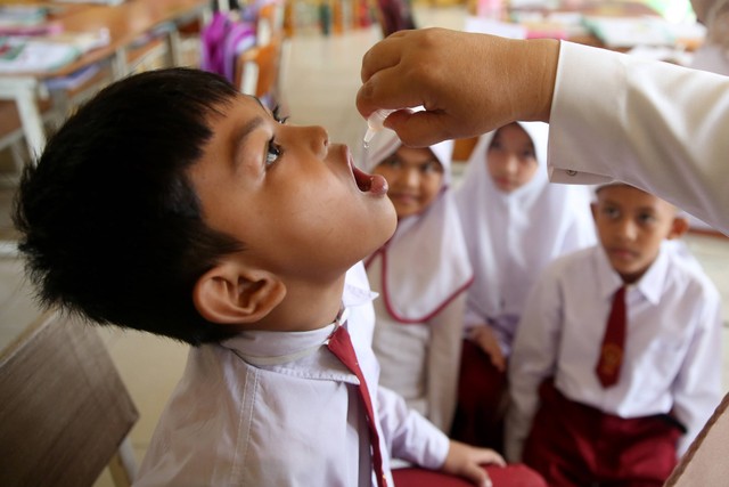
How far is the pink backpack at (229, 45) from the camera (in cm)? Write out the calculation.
Edge pixels: (239, 20), (215, 73)
Actual size ≈ 24.5 cm
Apparent size = √((239 − 215)² + (73 − 20)²) = 58 px
Focal length ≈ 580 px
Depth = focal length × actual size / apparent size = 580 × 24.5 / 58 = 245.0 cm
